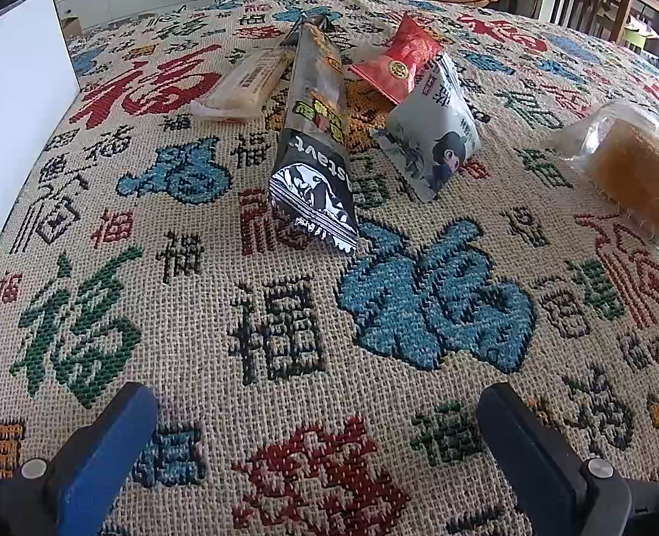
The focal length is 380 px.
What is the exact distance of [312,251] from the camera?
0.147 meters

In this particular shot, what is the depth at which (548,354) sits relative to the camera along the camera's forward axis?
0.121 meters

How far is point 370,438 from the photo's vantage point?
0.104 metres

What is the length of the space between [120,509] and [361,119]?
0.214m

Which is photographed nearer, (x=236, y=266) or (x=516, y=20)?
(x=236, y=266)

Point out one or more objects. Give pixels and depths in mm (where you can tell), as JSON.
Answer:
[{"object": "pale wafer pack", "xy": [244, 83], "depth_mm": 201}, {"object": "red packet", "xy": [399, 58], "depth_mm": 211}, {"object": "patterned woven tablecloth", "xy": [284, 334], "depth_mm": 124}, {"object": "grey cartoon pouch", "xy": [436, 130], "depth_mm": 155}, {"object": "yellow cake", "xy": [643, 174]}]

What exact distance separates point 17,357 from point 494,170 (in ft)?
0.790

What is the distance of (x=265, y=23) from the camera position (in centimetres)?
32.9

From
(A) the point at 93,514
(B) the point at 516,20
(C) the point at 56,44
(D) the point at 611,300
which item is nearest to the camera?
(A) the point at 93,514

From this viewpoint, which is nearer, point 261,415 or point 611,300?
point 261,415

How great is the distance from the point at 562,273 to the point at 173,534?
17.4 cm

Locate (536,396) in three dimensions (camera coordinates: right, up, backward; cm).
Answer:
(7.1, -4.3, -11.1)

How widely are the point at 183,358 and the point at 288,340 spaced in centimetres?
3.6

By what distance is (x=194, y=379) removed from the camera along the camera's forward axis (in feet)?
0.371

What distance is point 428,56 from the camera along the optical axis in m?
0.240

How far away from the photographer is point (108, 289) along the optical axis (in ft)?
0.431

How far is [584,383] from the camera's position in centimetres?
11.3

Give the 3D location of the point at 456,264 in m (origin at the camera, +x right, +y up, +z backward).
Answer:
(0.050, 0.001, -0.145)
